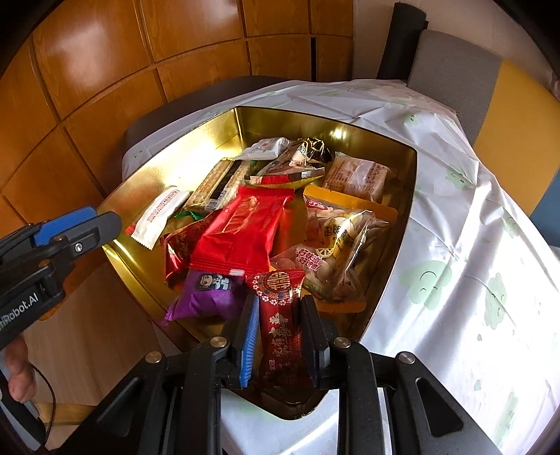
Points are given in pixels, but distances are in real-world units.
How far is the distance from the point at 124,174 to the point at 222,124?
22.0cm

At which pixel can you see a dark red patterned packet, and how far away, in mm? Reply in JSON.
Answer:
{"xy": [280, 315], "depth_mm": 113}

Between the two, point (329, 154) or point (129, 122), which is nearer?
point (329, 154)

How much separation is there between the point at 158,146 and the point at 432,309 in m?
0.486

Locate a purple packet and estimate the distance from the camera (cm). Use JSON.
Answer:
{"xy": [207, 298], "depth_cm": 13.2}

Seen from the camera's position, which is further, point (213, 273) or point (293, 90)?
point (293, 90)

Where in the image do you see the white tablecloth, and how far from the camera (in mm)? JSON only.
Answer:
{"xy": [455, 245], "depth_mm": 172}

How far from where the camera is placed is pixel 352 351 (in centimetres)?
7.0

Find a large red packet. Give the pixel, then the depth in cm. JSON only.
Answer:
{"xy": [238, 234], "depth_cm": 15.4}

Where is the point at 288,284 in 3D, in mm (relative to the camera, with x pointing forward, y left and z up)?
(121, -6, -23)

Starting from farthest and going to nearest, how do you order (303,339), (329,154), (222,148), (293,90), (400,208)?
(293,90)
(222,148)
(329,154)
(400,208)
(303,339)

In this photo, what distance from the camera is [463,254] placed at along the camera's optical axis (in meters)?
0.168

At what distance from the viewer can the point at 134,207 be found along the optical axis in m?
0.225

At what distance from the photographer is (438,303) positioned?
14.8 centimetres

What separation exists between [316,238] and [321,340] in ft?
0.287

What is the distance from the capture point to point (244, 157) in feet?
0.759

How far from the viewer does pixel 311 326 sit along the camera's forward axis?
89 mm

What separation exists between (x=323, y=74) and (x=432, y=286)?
4.088ft

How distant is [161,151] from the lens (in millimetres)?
224

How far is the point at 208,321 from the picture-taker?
0.495 ft

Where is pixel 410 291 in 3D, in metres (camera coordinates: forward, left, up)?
(0.153, -0.110, -0.039)

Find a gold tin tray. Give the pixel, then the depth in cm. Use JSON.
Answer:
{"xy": [168, 164], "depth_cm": 24.2}
